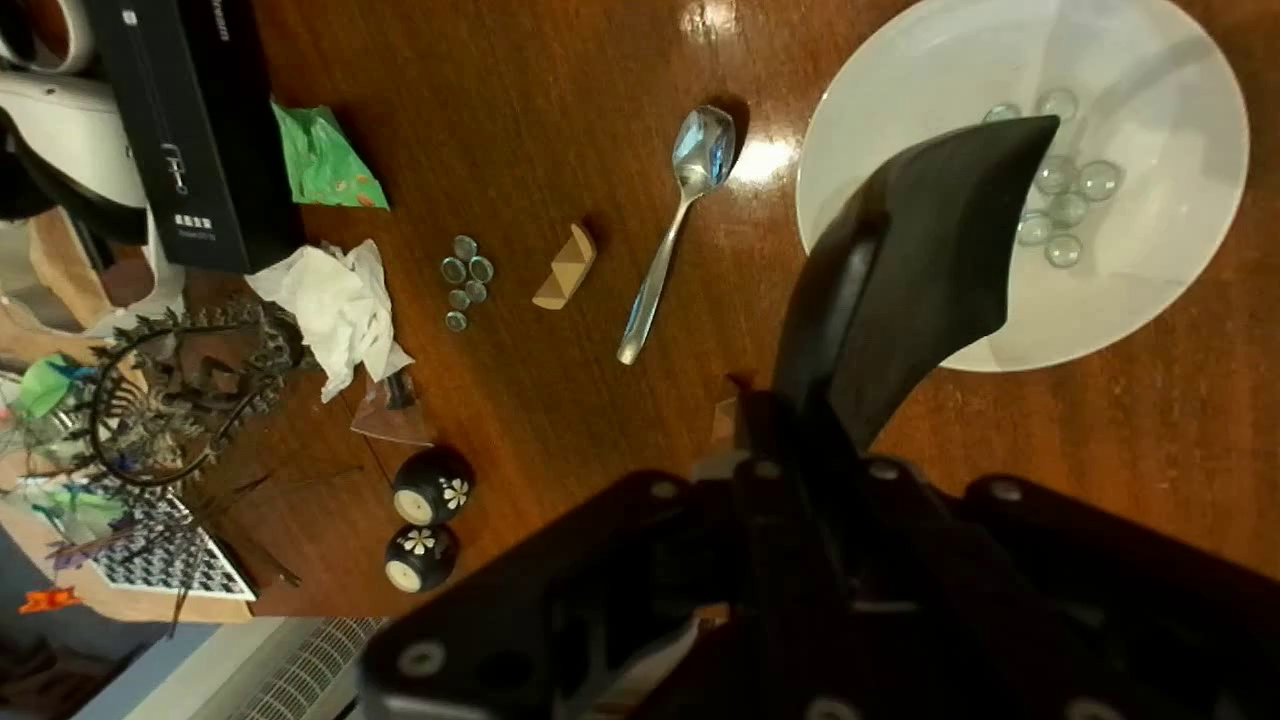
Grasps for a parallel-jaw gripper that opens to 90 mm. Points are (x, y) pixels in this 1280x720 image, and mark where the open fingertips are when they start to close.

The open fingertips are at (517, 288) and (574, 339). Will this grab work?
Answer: No

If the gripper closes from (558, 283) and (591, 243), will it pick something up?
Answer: No

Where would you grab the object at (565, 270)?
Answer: [[549, 245], [599, 281]]

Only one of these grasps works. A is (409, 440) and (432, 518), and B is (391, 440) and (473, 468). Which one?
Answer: A

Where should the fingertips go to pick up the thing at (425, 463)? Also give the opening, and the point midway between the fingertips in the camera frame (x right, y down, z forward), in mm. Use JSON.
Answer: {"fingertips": [[398, 461], [470, 508]], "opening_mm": 79, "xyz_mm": [-193, 111, 673]}

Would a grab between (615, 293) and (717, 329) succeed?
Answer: No

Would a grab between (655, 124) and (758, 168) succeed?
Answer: Yes

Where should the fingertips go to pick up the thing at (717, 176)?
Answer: [[653, 180], [712, 230]]

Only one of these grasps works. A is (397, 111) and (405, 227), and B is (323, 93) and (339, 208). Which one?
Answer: B

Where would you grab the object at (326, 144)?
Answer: [[316, 98], [340, 207]]

